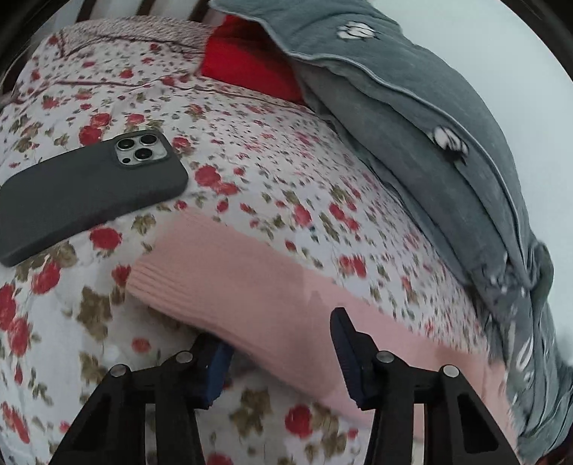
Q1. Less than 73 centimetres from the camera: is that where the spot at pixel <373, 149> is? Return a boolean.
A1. True

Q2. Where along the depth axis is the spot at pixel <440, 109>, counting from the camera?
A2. Approximately 26.0 centimetres.

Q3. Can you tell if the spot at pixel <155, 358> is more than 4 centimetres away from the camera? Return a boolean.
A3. True

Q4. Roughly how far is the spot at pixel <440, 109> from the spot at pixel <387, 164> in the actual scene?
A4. roughly 15.4 centimetres

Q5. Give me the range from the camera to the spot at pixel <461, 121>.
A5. Estimated at 25.2 centimetres.

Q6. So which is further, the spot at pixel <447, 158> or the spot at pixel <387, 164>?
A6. The spot at pixel <387, 164> is further away.

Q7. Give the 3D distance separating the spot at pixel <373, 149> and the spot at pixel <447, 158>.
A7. Roughly 14.9 centimetres.

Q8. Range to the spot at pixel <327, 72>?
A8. The depth is 35.2 centimetres.

